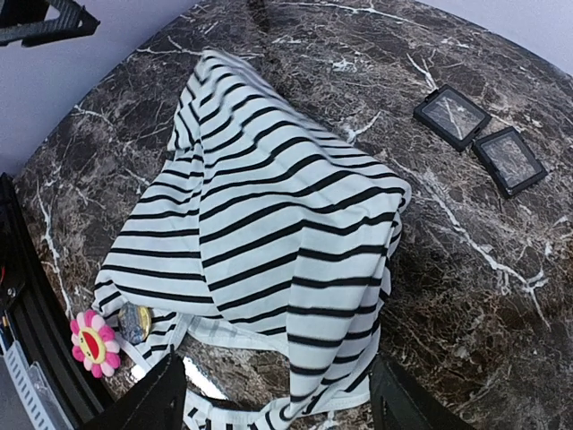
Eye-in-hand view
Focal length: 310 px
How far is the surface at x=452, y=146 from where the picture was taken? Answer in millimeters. Depth: 281 millimeters.
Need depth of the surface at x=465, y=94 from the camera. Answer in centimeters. It's about 30.6 centimeters away.
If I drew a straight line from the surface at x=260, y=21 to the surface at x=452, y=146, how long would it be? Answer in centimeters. Approximately 36.4 centimeters.
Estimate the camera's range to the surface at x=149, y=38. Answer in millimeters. About 503 millimeters from the camera.
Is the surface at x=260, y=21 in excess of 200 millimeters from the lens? yep
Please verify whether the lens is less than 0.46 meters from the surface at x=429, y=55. yep
